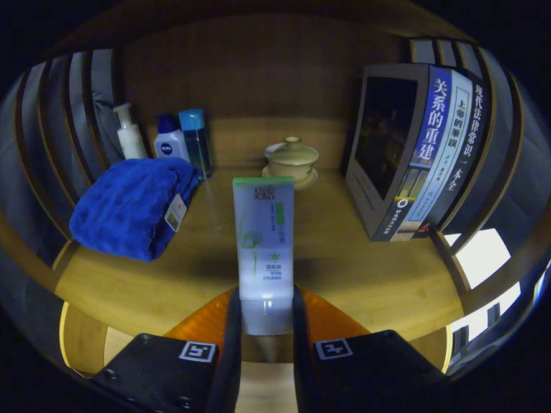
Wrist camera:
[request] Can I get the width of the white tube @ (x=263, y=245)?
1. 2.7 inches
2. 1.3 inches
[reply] 2. 1.3 inches
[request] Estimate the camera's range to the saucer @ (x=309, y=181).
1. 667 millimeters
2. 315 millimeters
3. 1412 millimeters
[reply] 2. 315 millimeters
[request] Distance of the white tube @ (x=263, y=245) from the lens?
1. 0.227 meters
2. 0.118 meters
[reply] 2. 0.118 meters
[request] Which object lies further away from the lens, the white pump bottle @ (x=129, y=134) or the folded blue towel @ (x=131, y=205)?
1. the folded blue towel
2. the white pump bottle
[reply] 2. the white pump bottle
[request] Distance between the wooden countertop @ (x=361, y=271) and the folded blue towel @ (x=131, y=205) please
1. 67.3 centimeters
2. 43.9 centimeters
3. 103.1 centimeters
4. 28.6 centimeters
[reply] 4. 28.6 centimeters
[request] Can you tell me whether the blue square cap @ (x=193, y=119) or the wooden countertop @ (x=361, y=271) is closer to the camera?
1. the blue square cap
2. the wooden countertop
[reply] 2. the wooden countertop
